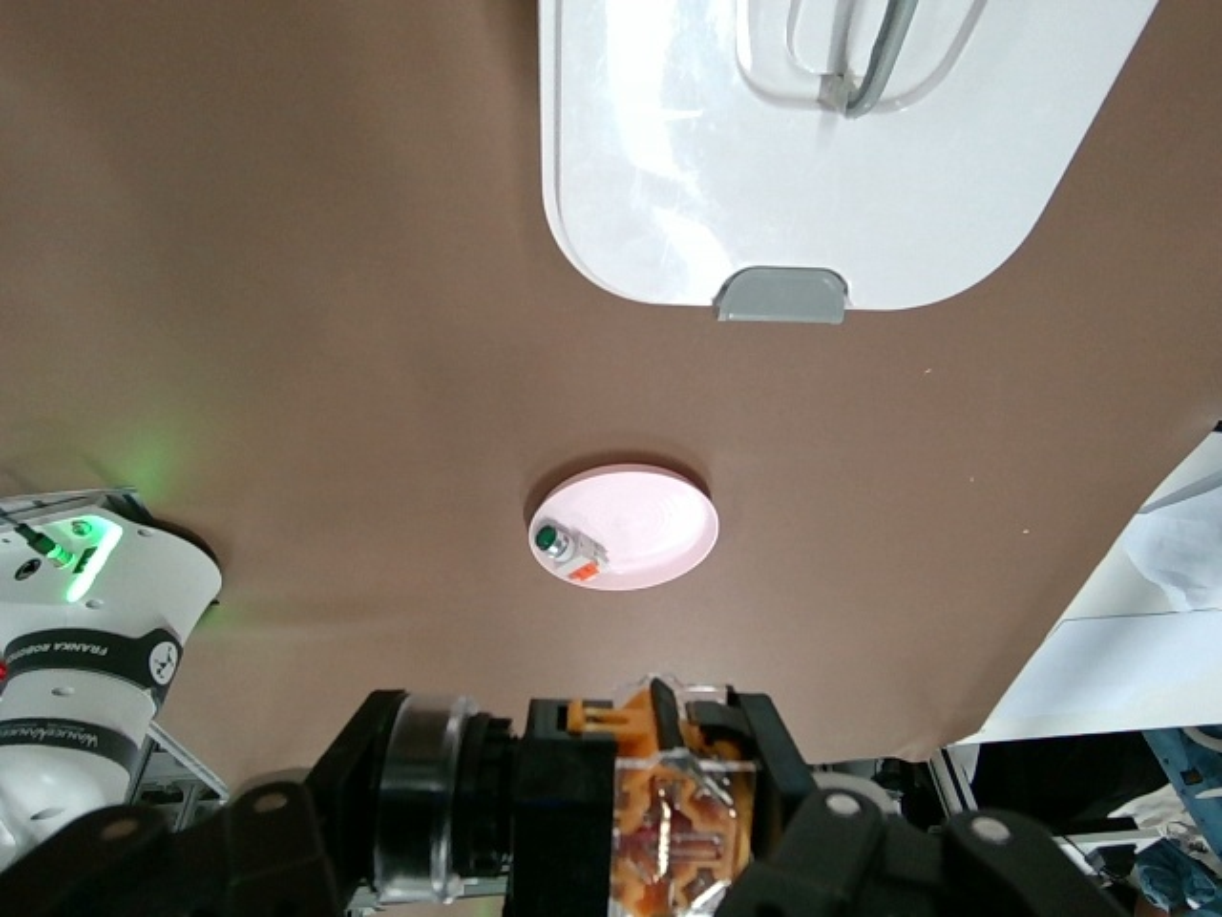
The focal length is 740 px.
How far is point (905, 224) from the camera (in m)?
0.342
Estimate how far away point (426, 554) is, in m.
0.744
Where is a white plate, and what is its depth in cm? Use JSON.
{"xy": [646, 514], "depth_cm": 71.0}
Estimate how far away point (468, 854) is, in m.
0.123
